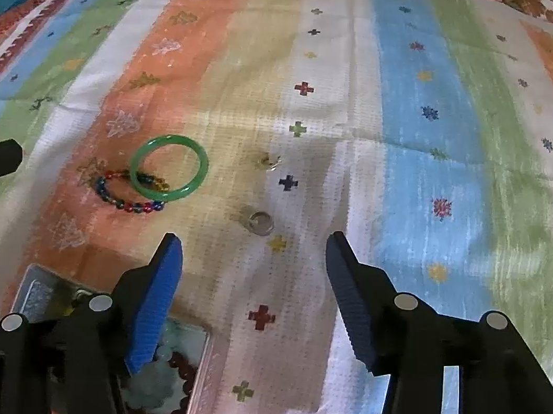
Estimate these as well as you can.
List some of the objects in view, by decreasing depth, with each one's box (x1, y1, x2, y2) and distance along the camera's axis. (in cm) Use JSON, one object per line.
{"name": "green bangle", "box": [129, 134, 209, 202], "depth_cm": 31.1}
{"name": "colorful beaded bracelet", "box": [94, 169, 169, 214], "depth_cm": 28.7}
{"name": "silver ring", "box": [247, 211, 274, 236], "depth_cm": 25.8}

